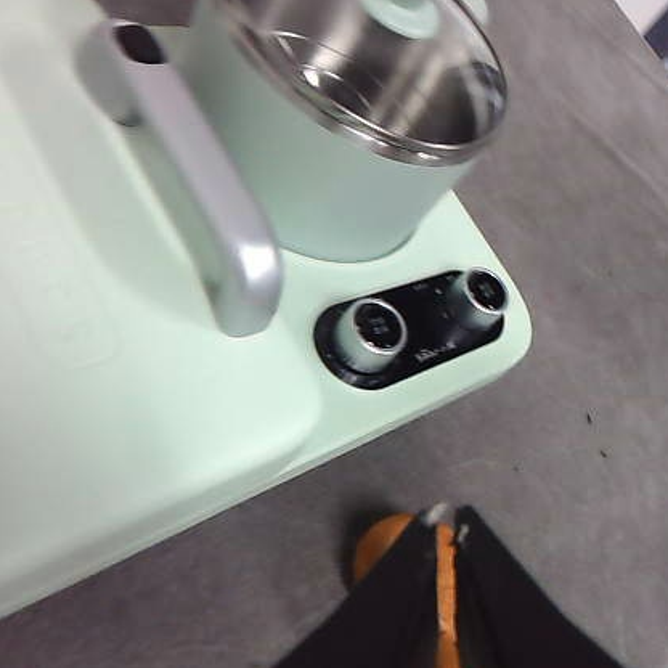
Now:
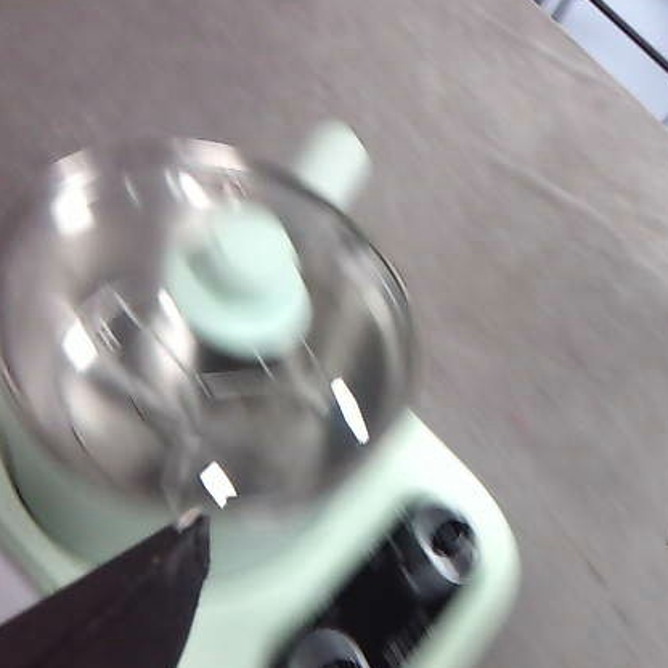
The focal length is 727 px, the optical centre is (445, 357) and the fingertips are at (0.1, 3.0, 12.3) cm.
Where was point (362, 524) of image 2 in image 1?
[414, 270]
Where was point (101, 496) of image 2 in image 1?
[272, 74]
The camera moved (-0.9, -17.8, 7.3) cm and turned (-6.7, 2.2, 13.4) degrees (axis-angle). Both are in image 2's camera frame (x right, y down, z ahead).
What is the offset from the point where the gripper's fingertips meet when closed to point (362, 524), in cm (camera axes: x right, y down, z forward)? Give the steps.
Match in image 1: (414, 270)
Lens distortion: small
With the camera's turn undone = (414, 270) rotated by (6.7, -2.2, -13.4) degrees = (355, 196)
Disparity in y = 196 - 524 = -328 px
Pixels from centre = 196 - 357 = -161 px
Depth = (focal length × move down - pixels from centre × move ahead) / disparity = (727 × (-17.8) - (-161) × 7.3) / (-328) = (-12940.6 - (-1175.3)) / (-328) = -11765.3 / (-328) = 35.9 cm
Right of the camera = (x - centre x) × depth / focal length = (362 - 445) × 35.9 / 727 = -4.1 cm
Down from the camera = (y - centre y) × depth / focal length = (524 - 357) × 35.9 / 727 = 8.2 cm
Offset = (right, down, depth) - fingertips = (-4.1, 8.2, 35.9) - (0.1, 3.0, 12.3) = (-4.2, 5.2, 23.6) cm
Is that point where the fingertips would close? no
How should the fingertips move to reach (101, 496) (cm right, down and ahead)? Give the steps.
Match in image 1: (272, 74)
Lens distortion: small
With the camera's turn undone = (272, 74) rotated by (6.7, -2.2, -13.4) degrees = (157, 23)
Disparity in y = 23 - 496 = -473 px
Pixels from centre = 23 - 357 = -334 px
Depth = (focal length × move down - pixels from centre × move ahead) / disparity = (727 × (-17.8) - (-334) × 7.3) / (-473) = (-12940.6 - (-2438.2)) / (-473) = -10502.4 / (-473) = 22.2 cm
Right of the camera = (x - centre x) × depth / focal length = (101 - 445) × 22.2 / 727 = -10.5 cm
Down from the camera = (y - centre y) × depth / focal length = (496 - 357) × 22.2 / 727 = 4.2 cm
Offset = (right, down, depth) - fingertips = (-10.5, 4.2, 22.2) - (0.1, 3.0, 12.3) = (-10.6, 1.2, 9.9) cm
Is that point where the fingertips would close? no
